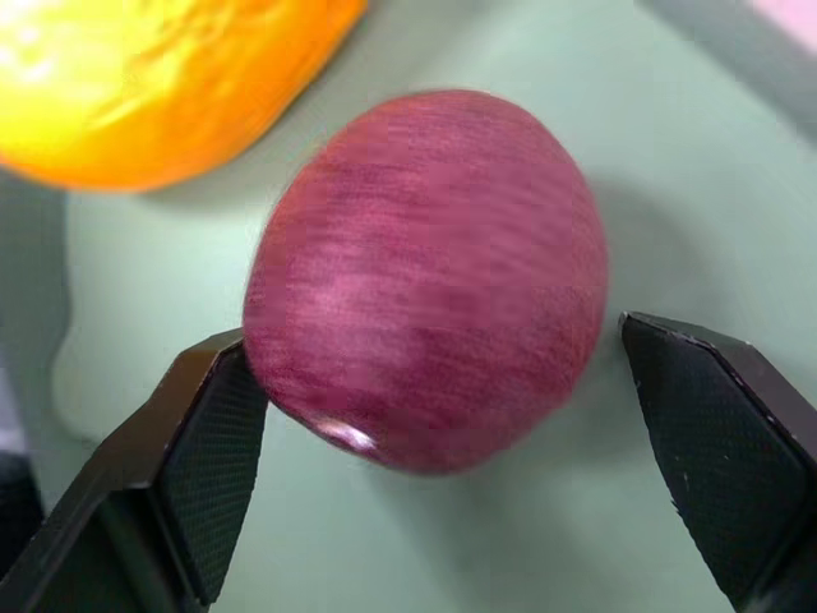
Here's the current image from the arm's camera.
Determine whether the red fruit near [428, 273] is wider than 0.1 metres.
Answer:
nope
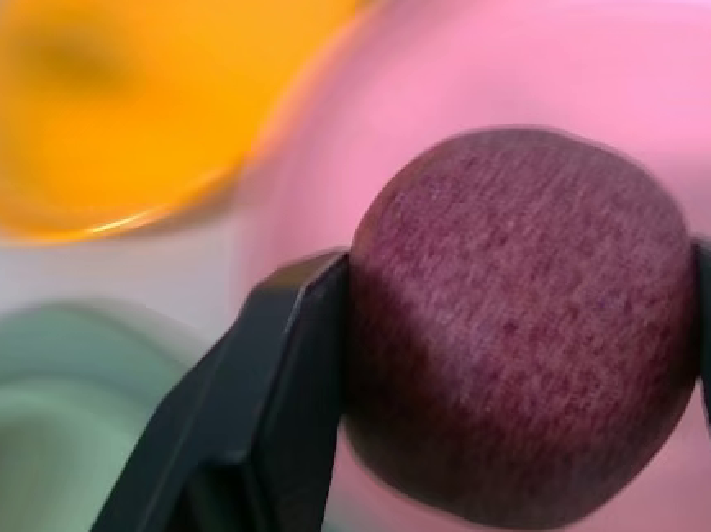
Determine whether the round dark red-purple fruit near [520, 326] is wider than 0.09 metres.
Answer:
nope
